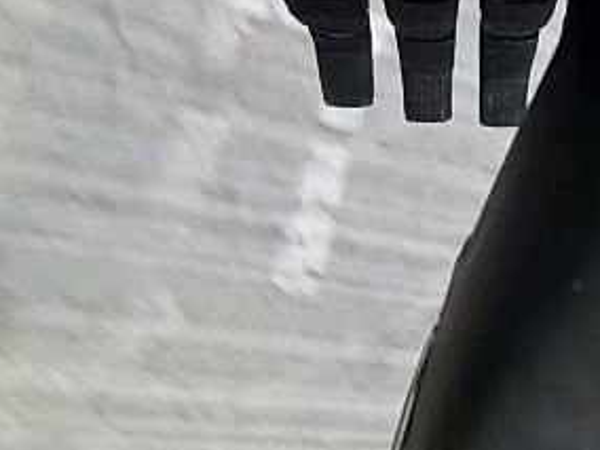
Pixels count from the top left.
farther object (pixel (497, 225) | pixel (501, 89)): pixel (501, 89)
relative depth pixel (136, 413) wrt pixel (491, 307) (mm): 531
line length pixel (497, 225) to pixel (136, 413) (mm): 573
